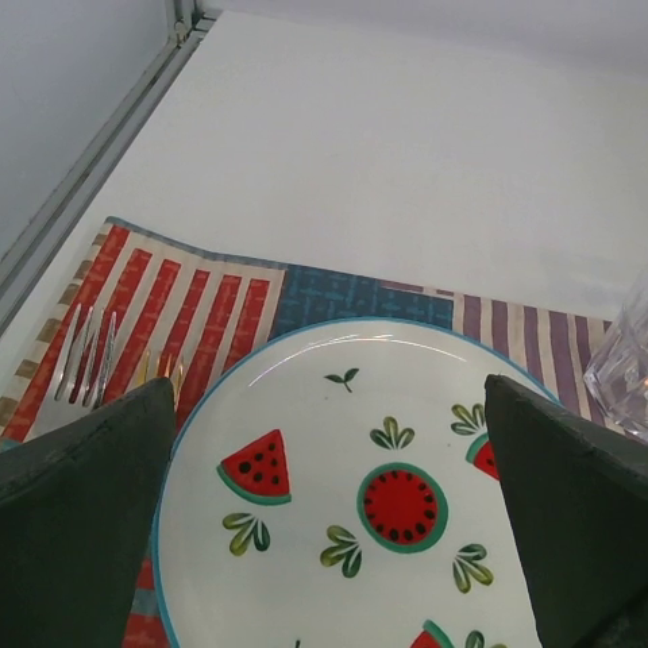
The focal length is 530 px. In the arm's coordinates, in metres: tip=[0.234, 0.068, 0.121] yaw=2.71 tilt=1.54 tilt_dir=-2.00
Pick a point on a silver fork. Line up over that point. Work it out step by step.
Silver fork: pixel (60, 411)
Where the gripper would land: (307, 515)
Gap right in the image ≈ -0.122 m
Gap up in the image ≈ 0.046 m
Image right, in the arm's axes = (cos(yaw), sin(yaw)) = (cos(2.71), sin(2.71)) = (-0.908, 0.418)
Image up, in the arm's axes = (-sin(yaw), cos(yaw)) = (-0.418, -0.908)
Move = gap right × image right + gap up × image up = -0.122 × (-0.908, 0.418) + 0.046 × (-0.418, -0.908) = (0.092, -0.093) m
Target = tip + move = (0.234, 0.068) + (0.092, -0.093) = (0.326, -0.025) m
Length of the move = √(0.092² + (-0.093)²) = 0.131 m
Lined up before moving (within 0.02 m)? 0.131 ≥ 0.02, so no
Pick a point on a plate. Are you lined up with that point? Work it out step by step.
Plate: pixel (330, 516)
Where the gripper would land: (307, 515)
Gap right in the image ≈ 0.011 m
Gap up in the image ≈ 0.000 m
Image right, in the arm's axes = (cos(yaw), sin(yaw)) = (cos(2.71), sin(2.71)) = (-0.908, 0.418)
Image up, in the arm's axes = (-sin(yaw), cos(yaw)) = (-0.418, -0.908)
Move = gap right × image right + gap up × image up = 0.011 × (-0.908, 0.418) + 0.000 × (-0.418, -0.908) = (-0.010, 0.005) m
Target = tip + move = (0.234, 0.068) + (-0.010, 0.005) = (0.224, 0.073) m
Length of the move = √((-0.010)² + 0.005²) = 0.011 m
Lined up (within 0.02 m)? 0.011 < 0.02, so yes
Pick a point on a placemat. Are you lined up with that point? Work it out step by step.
Placemat: pixel (201, 307)
Where the gripper would land: (307, 515)
Gap right in the image ≈ -0.065 m
Gap up in the image ≈ 0.121 m
Image right, in the arm's axes = (cos(yaw), sin(yaw)) = (cos(2.71), sin(2.71)) = (-0.908, 0.418)
Image up, in the arm's axes = (-sin(yaw), cos(yaw)) = (-0.418, -0.908)
Move = gap right × image right + gap up × image up = -0.065 × (-0.908, 0.418) + 0.121 × (-0.418, -0.908) = (0.008, -0.137) m
Target = tip + move = (0.234, 0.068) + (0.008, -0.137) = (0.242, -0.069) m
Length of the move = √(0.008² + (-0.137)²) = 0.137 m
Lined up (within 0.02 m)? 0.137 ≥ 0.02, so no
